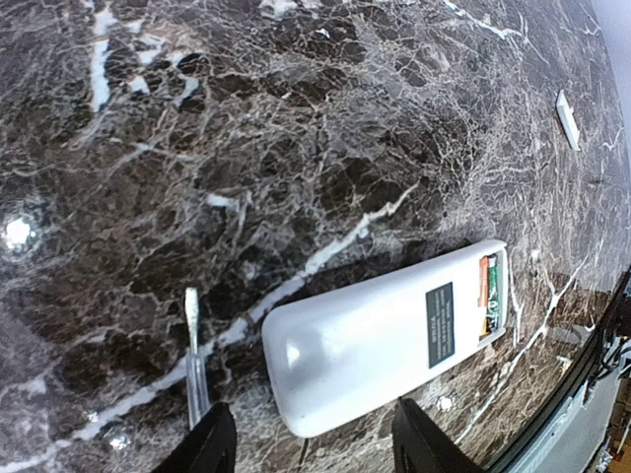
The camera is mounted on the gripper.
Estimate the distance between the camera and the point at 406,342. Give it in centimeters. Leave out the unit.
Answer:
12.7
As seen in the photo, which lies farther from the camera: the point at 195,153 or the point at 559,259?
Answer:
point at 559,259
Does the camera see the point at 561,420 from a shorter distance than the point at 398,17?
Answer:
no
